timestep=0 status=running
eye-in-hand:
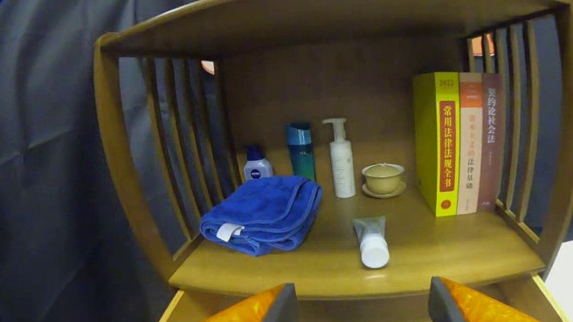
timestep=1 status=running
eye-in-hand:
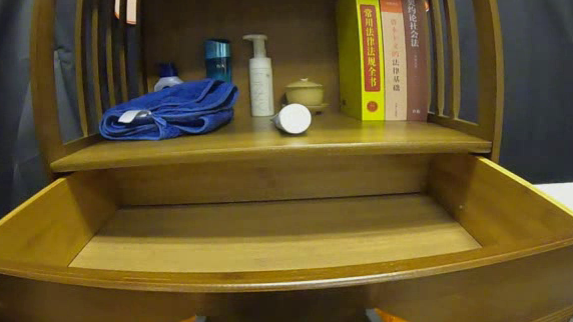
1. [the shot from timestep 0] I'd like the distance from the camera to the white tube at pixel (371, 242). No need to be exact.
approx. 34 cm
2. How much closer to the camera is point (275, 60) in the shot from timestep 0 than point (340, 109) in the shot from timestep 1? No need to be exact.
9 cm
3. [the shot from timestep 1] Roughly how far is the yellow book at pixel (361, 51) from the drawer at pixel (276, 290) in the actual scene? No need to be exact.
approx. 45 cm
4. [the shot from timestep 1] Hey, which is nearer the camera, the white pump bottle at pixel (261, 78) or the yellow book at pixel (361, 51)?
the yellow book
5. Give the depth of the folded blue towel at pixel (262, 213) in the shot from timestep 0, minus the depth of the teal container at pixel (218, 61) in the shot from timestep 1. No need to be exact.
-16 cm
